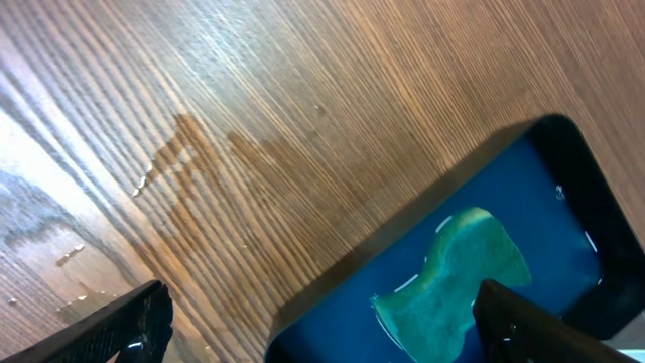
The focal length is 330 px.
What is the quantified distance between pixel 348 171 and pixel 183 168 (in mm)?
115

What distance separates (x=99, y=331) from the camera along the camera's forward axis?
6.7 centimetres

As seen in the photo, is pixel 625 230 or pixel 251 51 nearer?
pixel 251 51

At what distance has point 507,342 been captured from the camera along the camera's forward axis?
79mm

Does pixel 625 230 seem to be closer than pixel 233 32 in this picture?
No

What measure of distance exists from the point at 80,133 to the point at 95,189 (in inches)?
1.45

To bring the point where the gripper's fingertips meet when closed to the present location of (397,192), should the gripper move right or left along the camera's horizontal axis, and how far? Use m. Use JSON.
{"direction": "right", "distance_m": 0.059}

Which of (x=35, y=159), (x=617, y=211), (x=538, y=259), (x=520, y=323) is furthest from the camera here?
(x=538, y=259)

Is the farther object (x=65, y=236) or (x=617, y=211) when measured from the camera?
(x=617, y=211)

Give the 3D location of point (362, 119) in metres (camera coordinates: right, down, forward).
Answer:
(0.029, -0.046, 0.240)

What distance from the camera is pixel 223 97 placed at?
221 mm

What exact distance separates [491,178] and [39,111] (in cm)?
32.1

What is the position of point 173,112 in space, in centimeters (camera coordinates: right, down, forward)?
(-9.9, -4.7, 21.7)

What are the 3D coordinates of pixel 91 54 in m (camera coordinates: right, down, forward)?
(-0.146, -0.080, 0.204)

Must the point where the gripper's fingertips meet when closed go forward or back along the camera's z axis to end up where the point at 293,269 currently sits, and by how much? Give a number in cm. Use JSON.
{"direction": "forward", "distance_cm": 14.9}

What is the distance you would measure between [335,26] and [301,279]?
0.608 ft

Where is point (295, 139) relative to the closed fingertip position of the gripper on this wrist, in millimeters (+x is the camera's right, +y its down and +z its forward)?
(-18, -64, 138)

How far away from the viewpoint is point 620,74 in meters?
0.28

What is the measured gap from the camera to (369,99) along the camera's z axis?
0.24 meters

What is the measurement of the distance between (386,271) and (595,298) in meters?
0.19

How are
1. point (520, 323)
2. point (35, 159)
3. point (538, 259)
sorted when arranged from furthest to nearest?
point (538, 259), point (35, 159), point (520, 323)

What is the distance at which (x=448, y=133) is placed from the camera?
0.25 meters

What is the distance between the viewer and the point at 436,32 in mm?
243

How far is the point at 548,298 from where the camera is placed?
28.5 centimetres

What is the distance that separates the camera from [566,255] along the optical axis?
0.924 ft

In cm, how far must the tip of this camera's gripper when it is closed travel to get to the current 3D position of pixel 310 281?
15.9

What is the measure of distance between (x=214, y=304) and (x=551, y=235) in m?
0.28
